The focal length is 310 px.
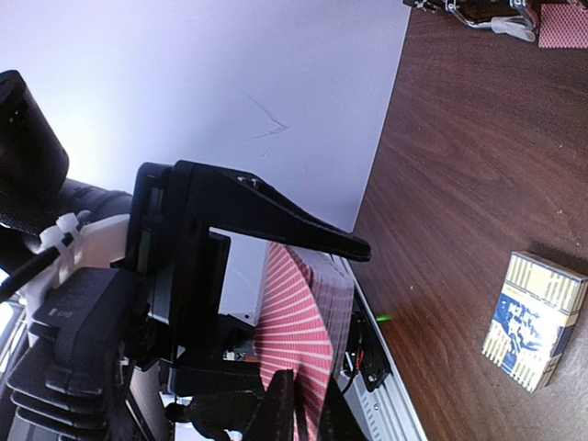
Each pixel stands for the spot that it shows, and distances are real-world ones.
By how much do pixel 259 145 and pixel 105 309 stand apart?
1.568 feet

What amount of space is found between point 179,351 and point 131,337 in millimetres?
77

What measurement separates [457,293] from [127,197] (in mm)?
301

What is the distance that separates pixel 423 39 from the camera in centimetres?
35.1

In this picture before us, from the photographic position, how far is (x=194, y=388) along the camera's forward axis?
0.13 metres

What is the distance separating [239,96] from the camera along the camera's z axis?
0.47 m

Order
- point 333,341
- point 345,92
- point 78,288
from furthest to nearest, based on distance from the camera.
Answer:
point 345,92 > point 333,341 > point 78,288

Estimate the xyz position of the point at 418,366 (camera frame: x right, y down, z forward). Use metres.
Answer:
(0.144, 0.177, 0.327)

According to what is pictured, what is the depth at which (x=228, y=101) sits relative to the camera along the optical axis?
472 millimetres

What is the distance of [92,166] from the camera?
487 mm

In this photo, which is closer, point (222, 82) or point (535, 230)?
point (535, 230)

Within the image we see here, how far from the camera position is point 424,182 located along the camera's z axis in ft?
1.17

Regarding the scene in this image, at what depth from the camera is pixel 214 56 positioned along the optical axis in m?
0.43

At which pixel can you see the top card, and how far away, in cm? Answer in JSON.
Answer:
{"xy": [299, 313], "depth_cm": 9.8}

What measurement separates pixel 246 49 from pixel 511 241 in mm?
437

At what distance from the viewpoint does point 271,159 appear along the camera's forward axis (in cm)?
53.4

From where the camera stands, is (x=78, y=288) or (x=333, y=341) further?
(x=333, y=341)

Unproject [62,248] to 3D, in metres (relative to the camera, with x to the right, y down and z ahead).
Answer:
(-0.069, 0.009, 0.073)
